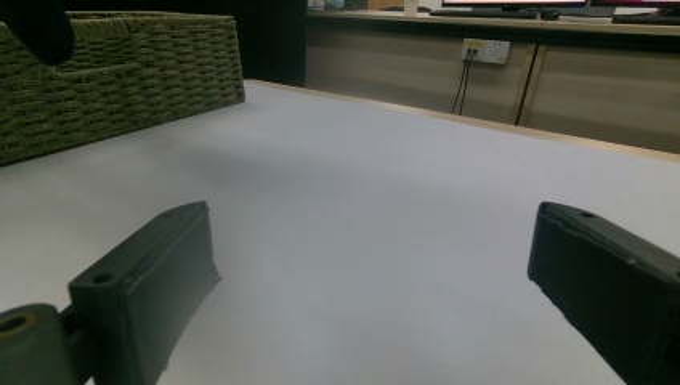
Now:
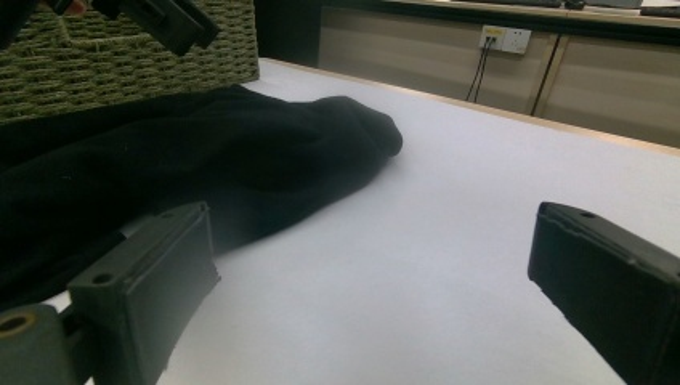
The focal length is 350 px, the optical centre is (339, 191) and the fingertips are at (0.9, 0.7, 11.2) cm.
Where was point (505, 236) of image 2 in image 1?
[496, 240]
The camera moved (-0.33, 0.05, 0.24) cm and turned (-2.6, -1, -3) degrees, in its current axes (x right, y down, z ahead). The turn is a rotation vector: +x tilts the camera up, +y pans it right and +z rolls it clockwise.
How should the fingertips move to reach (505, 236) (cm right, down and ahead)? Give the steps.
Match in image 1: (496, 240)
Lens distortion: small
With the camera's turn undone = (496, 240) rotated by (2.6, 1, 3) degrees = (500, 233)
Disparity in x = 500 - 505 = -5 px, too small to triangulate
Depth by eye ≈ 22.8 cm
Right of the camera = (x - centre x) * depth / focal length = (505 - 339) * 22.8 / 350 = 10.8 cm
Down from the camera = (y - centre y) * depth / focal length = (236 - 191) * 22.8 / 350 = 2.9 cm
From the fingertips = (right, down, depth) - fingertips = (10.8, 2.9, 22.8) - (0.9, 0.7, 11.2) = (9.9, 2.2, 11.6) cm
Would closing now pinch that exact spot? no
